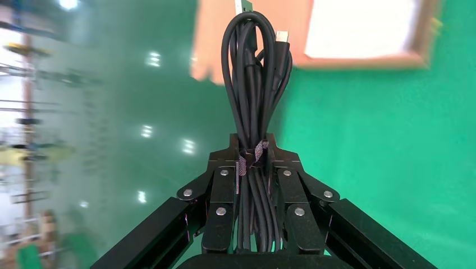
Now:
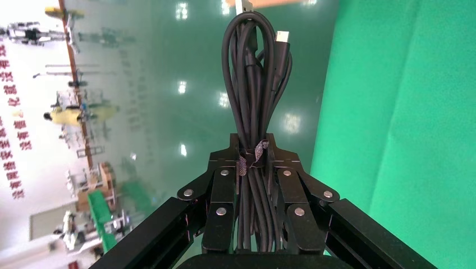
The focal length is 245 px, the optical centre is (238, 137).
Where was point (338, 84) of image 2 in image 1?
hidden
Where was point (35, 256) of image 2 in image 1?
out of view
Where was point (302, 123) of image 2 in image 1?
hidden
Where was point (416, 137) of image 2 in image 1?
hidden
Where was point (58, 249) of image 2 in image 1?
out of view
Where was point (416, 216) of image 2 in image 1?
out of view
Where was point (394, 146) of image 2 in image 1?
hidden
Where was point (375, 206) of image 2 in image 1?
out of view
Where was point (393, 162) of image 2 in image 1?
hidden
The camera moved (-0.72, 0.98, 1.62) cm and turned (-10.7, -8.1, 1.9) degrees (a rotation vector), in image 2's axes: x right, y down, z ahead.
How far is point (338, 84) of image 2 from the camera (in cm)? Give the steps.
Same point in image 1: hidden, so can't triangulate
Depth by eye ≈ 39.7 cm
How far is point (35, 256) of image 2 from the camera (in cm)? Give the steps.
Same point in image 1: out of view, so can't triangulate
Depth by eye ≈ 442.7 cm
